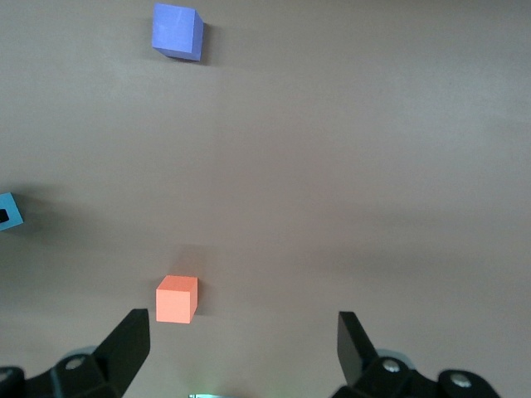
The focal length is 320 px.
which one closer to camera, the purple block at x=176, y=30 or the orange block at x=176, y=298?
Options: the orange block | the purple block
the purple block
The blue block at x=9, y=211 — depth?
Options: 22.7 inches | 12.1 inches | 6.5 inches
22.7 inches
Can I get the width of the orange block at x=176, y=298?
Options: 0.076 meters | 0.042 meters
0.076 meters
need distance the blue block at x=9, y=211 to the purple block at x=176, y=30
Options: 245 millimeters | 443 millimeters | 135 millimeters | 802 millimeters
443 millimeters
